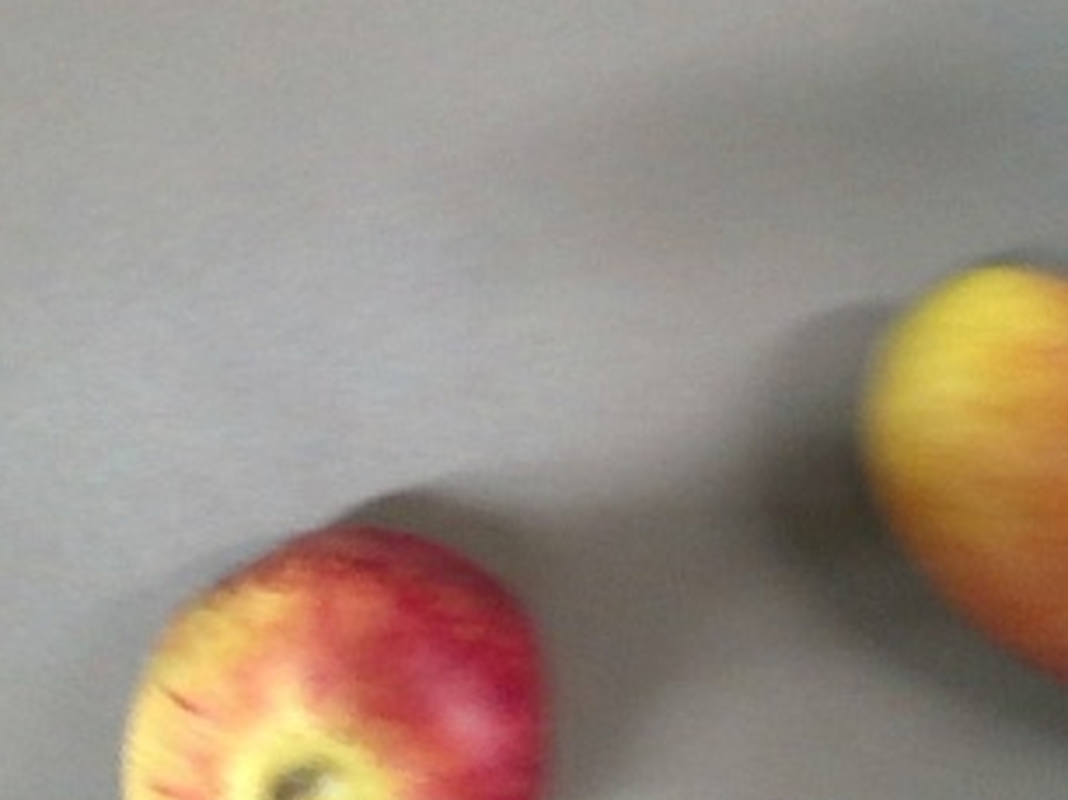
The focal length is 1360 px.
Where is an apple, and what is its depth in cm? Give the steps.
Location: (340, 714)
Opposite edges: (130, 722), (543, 791)
Apparent size = √((543 - 130)² + (791 - 722)²) = 419 px
Actual size ≈ 6.4 cm
Depth = focal length · actual size / apparent size = 1360 · 6.4 / 419 = 20.8 cm
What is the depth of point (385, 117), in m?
0.256
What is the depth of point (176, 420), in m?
0.265
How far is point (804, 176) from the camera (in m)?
0.245
